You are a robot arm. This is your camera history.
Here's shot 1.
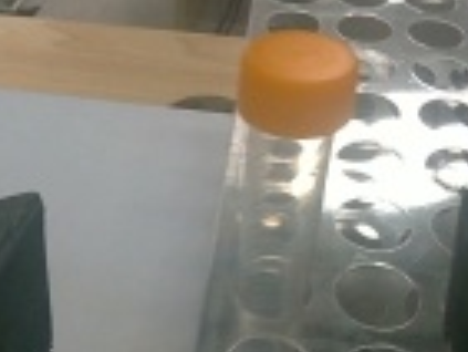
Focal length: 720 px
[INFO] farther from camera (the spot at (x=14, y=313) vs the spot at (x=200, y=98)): spot at (x=200, y=98)
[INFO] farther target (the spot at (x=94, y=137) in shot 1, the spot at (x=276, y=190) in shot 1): spot at (x=94, y=137) in shot 1
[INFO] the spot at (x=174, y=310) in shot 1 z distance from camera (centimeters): 24.6
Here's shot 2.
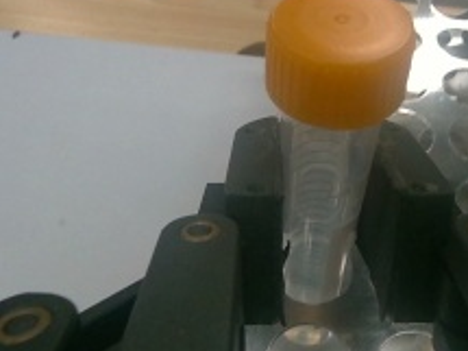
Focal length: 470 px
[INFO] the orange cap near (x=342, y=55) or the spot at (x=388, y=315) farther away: spot at (x=388, y=315)
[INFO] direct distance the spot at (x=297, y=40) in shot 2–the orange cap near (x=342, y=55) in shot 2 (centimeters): 0.7
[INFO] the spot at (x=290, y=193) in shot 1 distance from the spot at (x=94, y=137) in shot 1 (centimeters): 19.4
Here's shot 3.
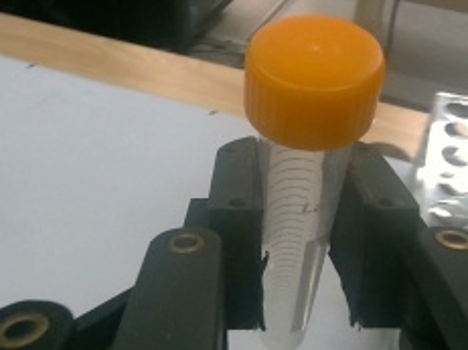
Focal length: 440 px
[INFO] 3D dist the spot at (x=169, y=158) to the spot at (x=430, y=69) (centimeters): 158.6
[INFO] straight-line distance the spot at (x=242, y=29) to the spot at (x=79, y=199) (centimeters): 168.5
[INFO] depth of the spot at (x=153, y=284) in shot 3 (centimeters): 6.4
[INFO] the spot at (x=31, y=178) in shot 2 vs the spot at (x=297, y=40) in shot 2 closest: spot at (x=297, y=40) in shot 2
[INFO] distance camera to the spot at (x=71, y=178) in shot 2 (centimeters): 23.0
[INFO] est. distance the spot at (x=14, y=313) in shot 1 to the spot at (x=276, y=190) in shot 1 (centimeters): 6.4
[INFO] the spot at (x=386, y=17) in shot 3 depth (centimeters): 139.8
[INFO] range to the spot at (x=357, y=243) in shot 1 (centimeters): 17.5
